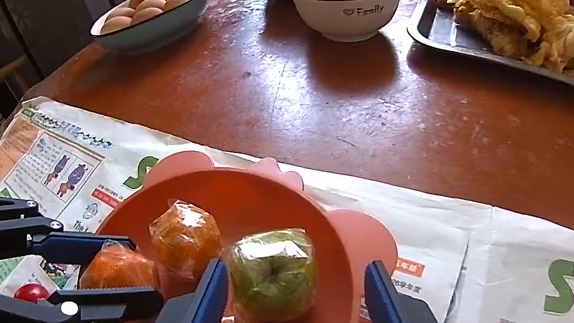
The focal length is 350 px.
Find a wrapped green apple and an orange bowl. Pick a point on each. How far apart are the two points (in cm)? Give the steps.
Wrapped green apple: pixel (272, 282), depth: about 13.0 cm
Orange bowl: pixel (345, 279), depth: about 15.0 cm
Gap across the image: about 3.2 cm
Depth gap = 15.0 - 13.0 = 2.0 cm
Distance = sqrt(gap across the image^2 + depth gap^2) = sqrt(3.2^2 + 2.0^2) = 3.8 cm
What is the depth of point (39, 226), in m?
0.148
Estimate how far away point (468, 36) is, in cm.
31.2
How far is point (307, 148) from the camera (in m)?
0.241
